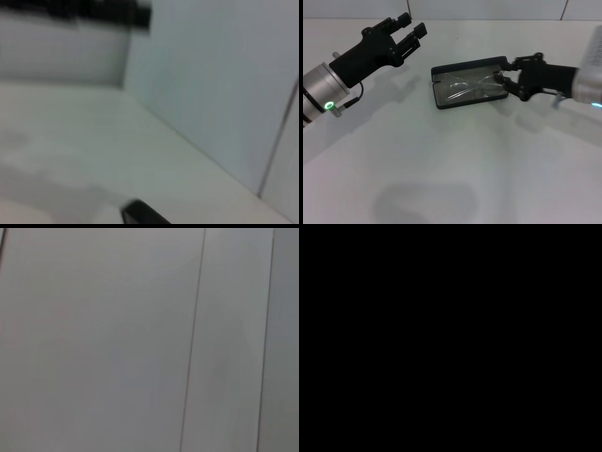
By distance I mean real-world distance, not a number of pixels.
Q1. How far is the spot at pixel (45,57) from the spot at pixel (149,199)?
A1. 37.7 centimeters.

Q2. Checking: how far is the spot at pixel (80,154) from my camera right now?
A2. 52.0 centimeters.

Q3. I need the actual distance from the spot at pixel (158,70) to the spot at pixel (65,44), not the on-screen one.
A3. 17.8 centimeters.

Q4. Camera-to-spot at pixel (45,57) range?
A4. 71.1 centimeters.

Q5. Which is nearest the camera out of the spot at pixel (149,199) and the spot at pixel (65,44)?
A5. The spot at pixel (149,199).

